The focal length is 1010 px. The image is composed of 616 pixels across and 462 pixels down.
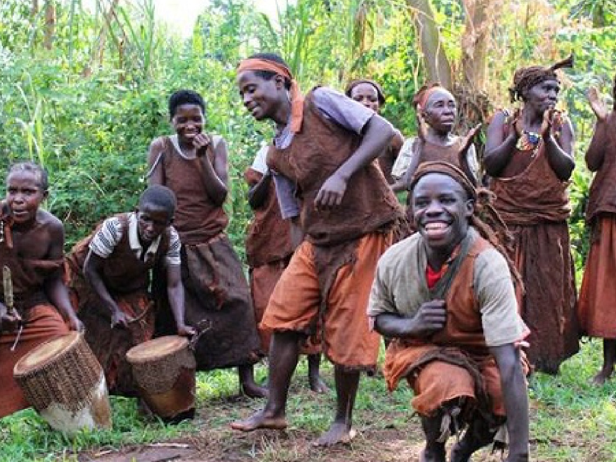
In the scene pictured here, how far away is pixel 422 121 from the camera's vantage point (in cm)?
623

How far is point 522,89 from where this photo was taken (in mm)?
5800

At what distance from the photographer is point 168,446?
4743 millimetres

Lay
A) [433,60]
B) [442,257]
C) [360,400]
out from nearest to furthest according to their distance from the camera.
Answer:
[442,257]
[360,400]
[433,60]

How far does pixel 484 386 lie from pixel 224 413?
90.2 inches

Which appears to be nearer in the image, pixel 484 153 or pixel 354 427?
pixel 354 427

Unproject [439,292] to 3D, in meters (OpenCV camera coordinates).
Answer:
(0.47, 0.22, 3.62)

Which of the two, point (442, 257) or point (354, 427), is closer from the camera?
point (442, 257)

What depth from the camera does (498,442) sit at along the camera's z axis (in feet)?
12.0

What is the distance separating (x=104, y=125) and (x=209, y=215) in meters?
2.01

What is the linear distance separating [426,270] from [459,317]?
211 millimetres

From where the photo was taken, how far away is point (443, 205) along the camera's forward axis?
11.8 feet

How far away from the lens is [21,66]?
7302 mm

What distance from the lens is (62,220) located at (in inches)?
282

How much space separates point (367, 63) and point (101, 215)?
3.48 m

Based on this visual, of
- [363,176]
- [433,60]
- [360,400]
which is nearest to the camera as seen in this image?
[363,176]

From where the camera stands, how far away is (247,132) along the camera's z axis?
8337 millimetres

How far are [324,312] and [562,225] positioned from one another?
2.12 m

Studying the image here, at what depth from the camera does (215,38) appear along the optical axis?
9.11 m

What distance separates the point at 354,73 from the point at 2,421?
475 cm

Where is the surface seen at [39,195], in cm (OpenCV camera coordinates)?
(-131, -17, 497)

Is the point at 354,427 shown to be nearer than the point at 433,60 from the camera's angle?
Yes

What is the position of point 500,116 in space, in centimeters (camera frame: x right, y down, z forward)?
(112, -67, 588)
